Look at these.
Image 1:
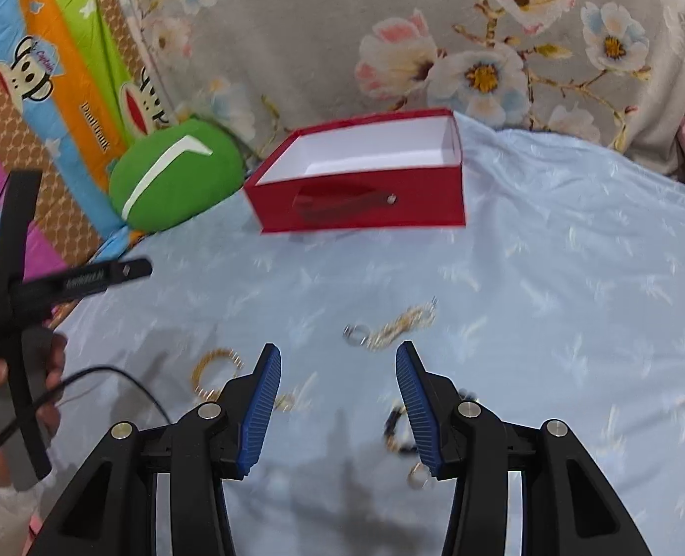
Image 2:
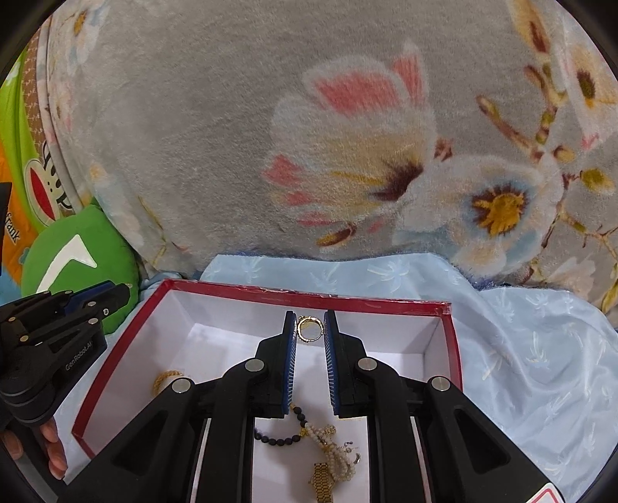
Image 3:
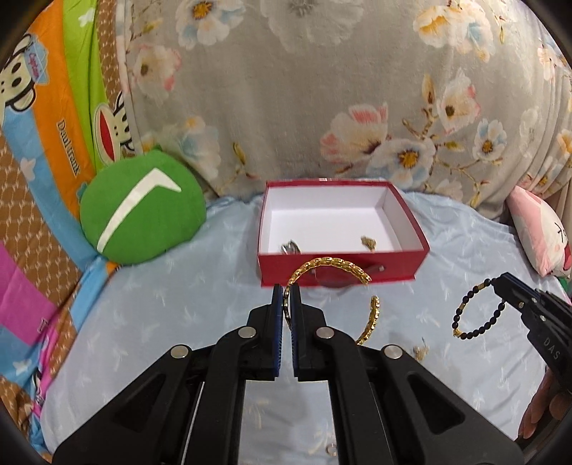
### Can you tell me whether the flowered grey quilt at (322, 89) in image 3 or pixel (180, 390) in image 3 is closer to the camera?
pixel (180, 390) in image 3

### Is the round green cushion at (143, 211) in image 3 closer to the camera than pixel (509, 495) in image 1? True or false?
false

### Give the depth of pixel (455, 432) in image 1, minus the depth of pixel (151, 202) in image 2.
-9.0 inches

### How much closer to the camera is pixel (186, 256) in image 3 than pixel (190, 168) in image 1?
6.2 inches

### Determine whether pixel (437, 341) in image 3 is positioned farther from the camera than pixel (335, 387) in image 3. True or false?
true

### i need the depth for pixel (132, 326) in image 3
12.5 inches

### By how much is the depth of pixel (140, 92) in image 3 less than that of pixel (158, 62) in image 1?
5.9 inches

